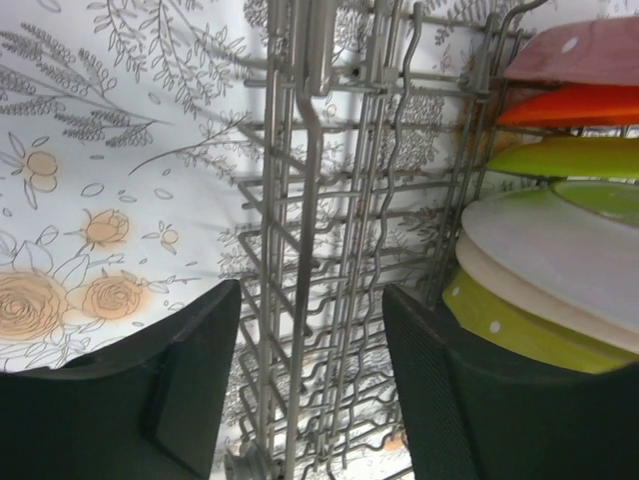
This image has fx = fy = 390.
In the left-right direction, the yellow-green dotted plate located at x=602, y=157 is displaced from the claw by 140 mm to the right.
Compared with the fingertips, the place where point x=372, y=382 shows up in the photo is lower.
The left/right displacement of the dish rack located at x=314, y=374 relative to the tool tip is 3 mm to the right.
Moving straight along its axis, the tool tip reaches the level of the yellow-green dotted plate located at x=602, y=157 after 69 mm.
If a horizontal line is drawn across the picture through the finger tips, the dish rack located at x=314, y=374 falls below it.
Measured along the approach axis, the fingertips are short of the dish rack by 28 mm.
